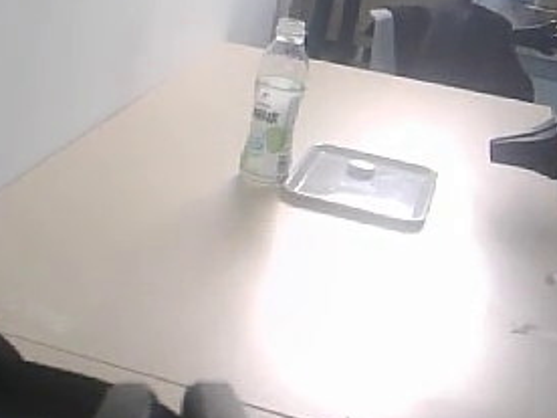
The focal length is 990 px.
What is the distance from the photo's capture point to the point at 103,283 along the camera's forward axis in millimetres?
675

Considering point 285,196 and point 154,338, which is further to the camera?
point 285,196

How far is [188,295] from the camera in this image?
2.242 feet

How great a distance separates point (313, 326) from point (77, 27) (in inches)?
12.93

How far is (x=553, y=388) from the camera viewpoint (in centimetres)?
66.0

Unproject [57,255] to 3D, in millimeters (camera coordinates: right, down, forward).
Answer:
(-159, 33, 701)

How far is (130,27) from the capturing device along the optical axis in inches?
36.36

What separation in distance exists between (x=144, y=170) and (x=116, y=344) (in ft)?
0.963

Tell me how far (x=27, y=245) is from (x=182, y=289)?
11.9 centimetres

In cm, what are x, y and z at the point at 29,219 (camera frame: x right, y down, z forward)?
(-19.1, 0.8, 74.6)

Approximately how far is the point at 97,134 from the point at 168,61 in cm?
14.0

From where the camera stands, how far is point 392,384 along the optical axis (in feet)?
2.071

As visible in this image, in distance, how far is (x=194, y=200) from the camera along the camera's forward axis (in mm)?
838

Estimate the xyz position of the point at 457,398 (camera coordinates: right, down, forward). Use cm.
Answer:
(11.0, 11.8, 63.0)

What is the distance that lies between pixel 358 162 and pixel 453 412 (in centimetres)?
40.7

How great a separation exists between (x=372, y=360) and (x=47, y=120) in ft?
1.098

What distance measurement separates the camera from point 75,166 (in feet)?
2.812

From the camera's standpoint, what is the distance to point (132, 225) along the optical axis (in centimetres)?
77.0

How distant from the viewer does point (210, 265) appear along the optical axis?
0.731 meters
